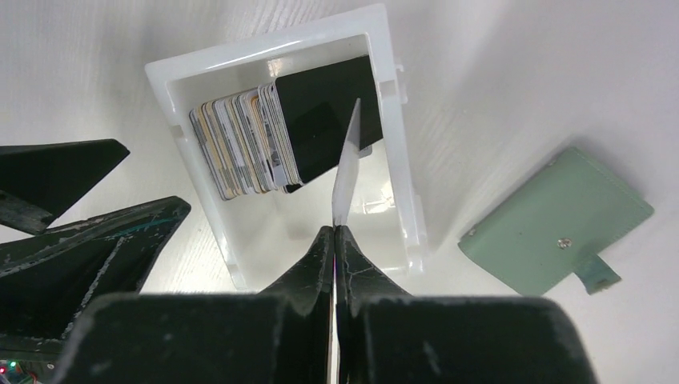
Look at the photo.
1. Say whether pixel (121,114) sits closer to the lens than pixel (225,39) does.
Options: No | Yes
No
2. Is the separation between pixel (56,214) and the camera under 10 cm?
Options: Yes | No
No
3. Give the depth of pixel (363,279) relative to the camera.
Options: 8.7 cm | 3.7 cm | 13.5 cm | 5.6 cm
8.7 cm
